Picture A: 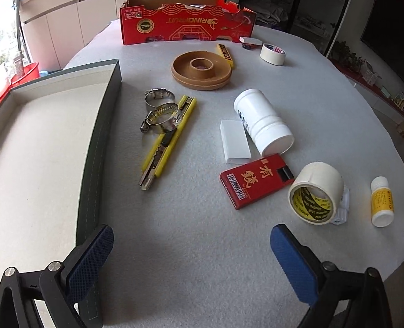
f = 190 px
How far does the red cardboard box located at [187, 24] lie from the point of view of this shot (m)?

0.310 meters

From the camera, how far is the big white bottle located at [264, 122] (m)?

0.167 meters

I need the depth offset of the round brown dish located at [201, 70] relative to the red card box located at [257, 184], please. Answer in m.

0.073 meters

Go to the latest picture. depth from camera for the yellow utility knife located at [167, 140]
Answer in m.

0.171 meters

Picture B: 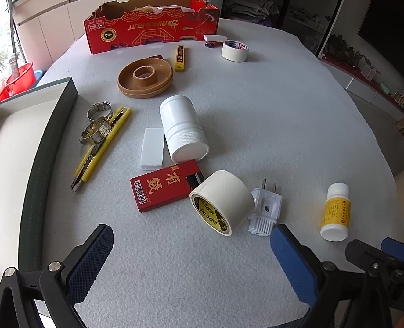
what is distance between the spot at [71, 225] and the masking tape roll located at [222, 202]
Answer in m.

0.148 meters

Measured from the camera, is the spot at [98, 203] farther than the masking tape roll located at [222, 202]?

yes

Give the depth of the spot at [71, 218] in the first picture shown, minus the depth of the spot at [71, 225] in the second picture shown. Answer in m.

-0.024 meters

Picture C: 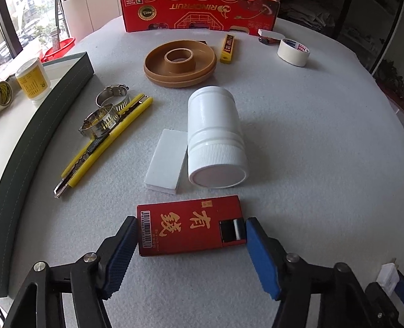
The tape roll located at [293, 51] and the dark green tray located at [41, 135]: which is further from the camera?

the tape roll

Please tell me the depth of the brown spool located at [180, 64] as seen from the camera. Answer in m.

0.182 meters

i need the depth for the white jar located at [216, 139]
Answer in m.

0.112 meters

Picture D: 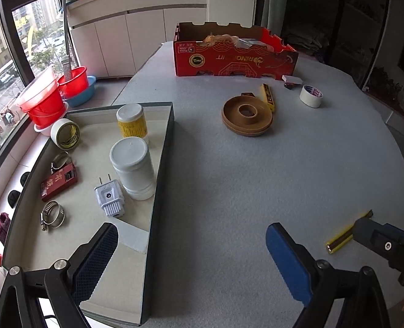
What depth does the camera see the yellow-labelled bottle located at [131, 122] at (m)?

0.209 meters

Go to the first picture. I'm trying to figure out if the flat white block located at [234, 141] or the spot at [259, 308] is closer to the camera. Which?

the spot at [259, 308]

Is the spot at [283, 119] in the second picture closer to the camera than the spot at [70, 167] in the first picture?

no

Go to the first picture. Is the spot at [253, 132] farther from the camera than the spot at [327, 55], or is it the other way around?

the spot at [327, 55]

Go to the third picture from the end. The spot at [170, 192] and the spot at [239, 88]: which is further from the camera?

the spot at [239, 88]

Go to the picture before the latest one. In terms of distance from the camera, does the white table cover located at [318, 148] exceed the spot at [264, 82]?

no

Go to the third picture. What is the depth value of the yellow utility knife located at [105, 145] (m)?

0.141 meters

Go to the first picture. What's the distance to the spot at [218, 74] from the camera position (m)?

0.241 meters

